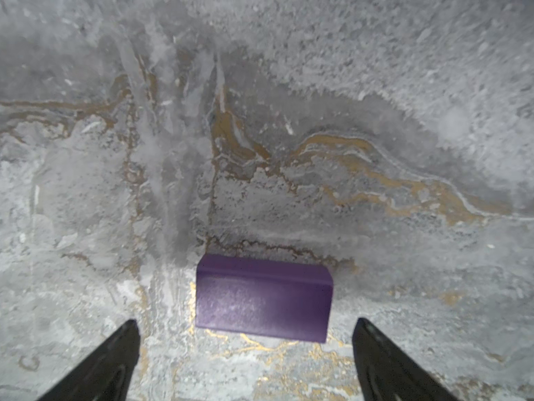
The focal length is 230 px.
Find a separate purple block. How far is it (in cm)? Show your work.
Location: (263, 298)
Endpoints: (195, 290), (331, 305)
Apparent size = √((331 − 195)² + (305 − 290)²) = 137 px
Real size ≈ 6.0 cm
Depth = focal length × real size / apparent size = 230 × 6.0 / 137 = 10.1 cm
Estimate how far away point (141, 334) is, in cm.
13.2
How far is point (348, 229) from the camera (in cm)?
11.2
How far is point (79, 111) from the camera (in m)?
0.112
